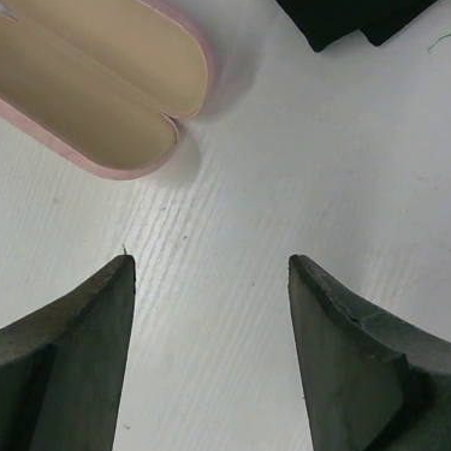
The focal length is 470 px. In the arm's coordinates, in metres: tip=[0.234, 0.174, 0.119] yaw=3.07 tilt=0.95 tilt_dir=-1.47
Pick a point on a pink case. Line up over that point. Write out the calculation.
Pink case: pixel (93, 65)
Spot straight below the gripper: (259, 248)
Error right in the image: about -0.098 m
Error up in the image: about 0.107 m
Image right, in the arm's axes = (cos(yaw), sin(yaw)) = (cos(3.07), sin(3.07)) = (-0.997, 0.072)
Image up, in the arm's axes = (-sin(yaw), cos(yaw)) = (-0.072, -0.997)
Move = error right * image right + error up * image up = -0.098 * (-0.997, 0.072) + 0.107 * (-0.072, -0.997) = (0.090, -0.114) m
New position = tip + move = (0.234, 0.174) + (0.090, -0.114) = (0.324, 0.060) m
Length of the move = sqrt(0.090^2 + (-0.114)^2) = 0.145 m
Lined up to begin with (within 0.02 m)? 0.145 >= 0.02, so no
